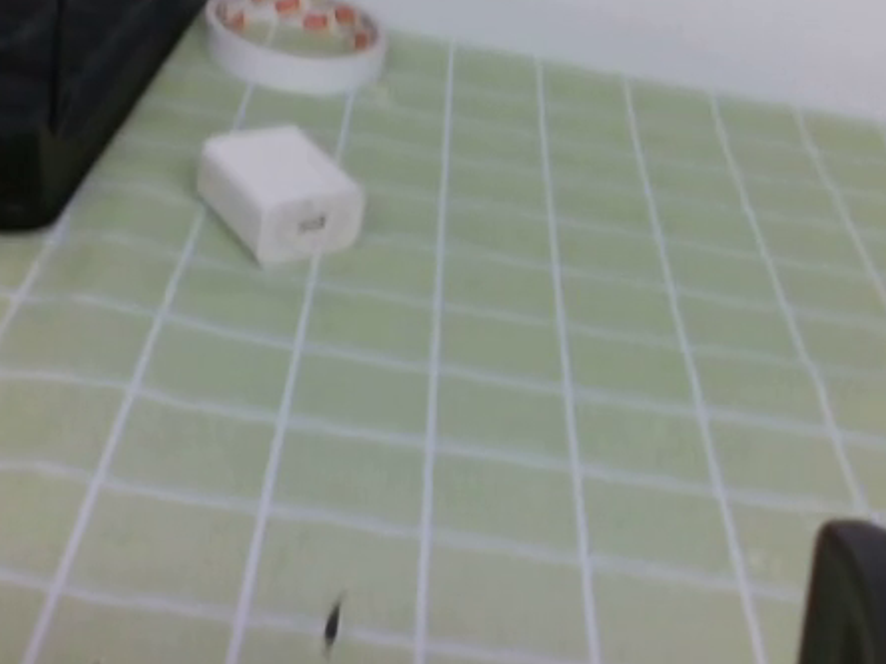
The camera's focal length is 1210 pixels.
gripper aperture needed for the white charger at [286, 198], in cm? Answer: 6.4 centimeters
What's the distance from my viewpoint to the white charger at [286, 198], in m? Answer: 0.463 meters
